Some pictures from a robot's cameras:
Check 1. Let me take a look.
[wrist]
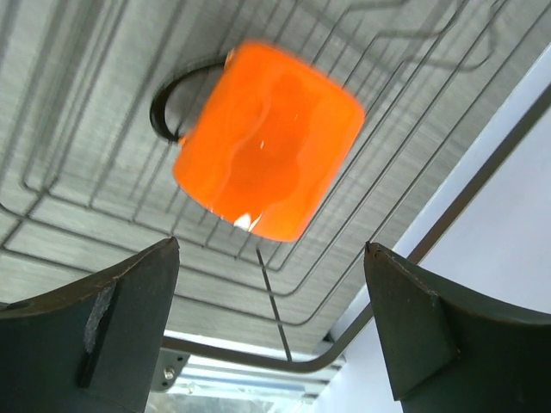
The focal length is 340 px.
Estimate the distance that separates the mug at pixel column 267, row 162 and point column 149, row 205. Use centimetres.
13.8
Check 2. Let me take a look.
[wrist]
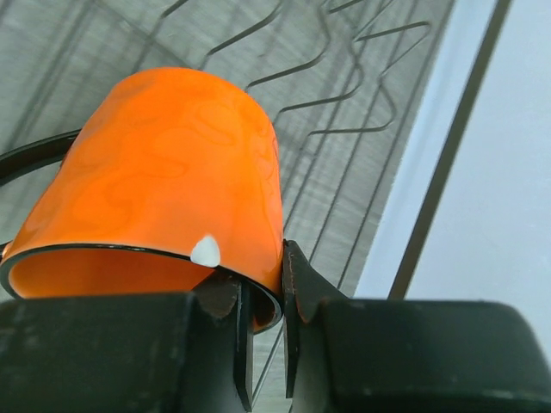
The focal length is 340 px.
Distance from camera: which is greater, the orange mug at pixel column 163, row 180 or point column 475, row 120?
point column 475, row 120
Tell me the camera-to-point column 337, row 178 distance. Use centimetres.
30.7
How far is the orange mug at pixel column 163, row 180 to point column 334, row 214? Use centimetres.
23.2
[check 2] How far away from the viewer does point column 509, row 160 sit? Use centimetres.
32.4
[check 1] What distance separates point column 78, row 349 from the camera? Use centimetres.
7.4
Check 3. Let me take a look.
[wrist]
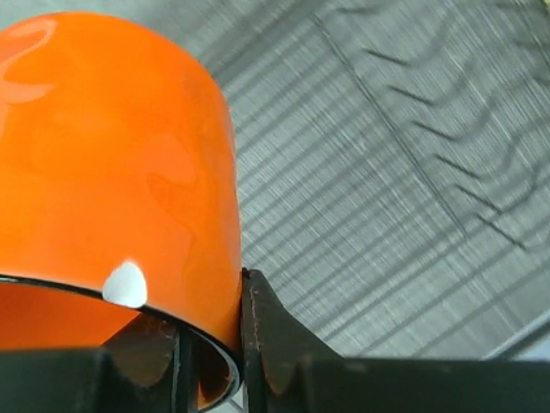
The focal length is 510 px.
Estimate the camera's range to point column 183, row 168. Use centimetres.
11.0
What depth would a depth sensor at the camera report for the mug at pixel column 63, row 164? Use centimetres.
9.3
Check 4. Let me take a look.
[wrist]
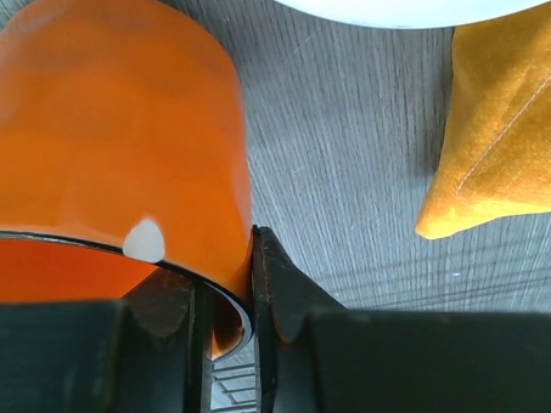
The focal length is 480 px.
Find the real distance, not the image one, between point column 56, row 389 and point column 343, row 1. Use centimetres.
7.5
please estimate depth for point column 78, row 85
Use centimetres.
9.9
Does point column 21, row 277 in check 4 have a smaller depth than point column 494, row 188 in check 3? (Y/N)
Y.
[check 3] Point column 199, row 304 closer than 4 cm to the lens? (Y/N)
N.
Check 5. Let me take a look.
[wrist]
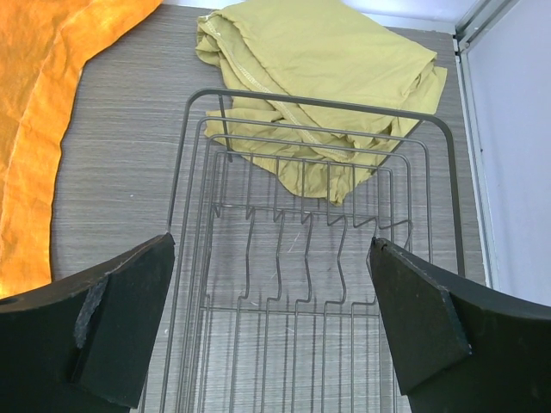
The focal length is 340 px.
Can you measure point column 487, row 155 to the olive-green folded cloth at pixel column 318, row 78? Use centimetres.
27.8
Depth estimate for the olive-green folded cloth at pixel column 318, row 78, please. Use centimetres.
40.0
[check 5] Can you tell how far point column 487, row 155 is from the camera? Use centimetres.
48.1
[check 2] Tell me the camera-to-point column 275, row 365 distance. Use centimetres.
29.5
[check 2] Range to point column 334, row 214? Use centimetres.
31.1
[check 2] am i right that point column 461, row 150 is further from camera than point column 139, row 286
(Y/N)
Y.
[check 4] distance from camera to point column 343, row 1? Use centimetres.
8.2
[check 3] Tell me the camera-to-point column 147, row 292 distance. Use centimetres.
8.9
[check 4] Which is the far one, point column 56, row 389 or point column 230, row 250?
point column 230, row 250
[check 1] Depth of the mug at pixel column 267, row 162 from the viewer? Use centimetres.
17.5
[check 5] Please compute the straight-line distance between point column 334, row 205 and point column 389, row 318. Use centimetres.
28.3
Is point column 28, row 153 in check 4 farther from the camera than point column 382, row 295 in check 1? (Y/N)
N.
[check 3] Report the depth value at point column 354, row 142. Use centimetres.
37.7
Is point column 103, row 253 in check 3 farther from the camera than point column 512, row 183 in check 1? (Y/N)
N.
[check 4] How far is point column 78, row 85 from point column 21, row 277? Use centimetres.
6.9
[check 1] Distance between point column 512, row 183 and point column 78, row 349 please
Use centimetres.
38.3
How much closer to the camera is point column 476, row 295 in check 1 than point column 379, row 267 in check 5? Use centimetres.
5.2
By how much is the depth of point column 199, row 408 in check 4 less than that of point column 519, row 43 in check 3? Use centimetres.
29.1
